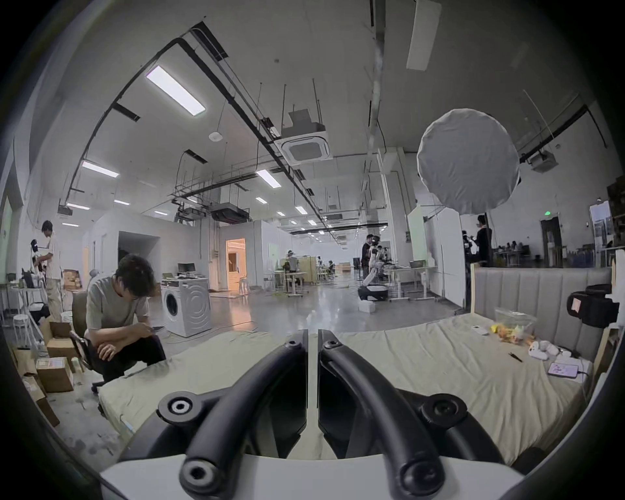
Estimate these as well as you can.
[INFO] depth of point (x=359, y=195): 814 centimetres
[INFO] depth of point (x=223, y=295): 623 centimetres
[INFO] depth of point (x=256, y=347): 103 centimetres
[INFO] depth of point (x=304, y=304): 453 centimetres
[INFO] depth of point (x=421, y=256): 392 centimetres
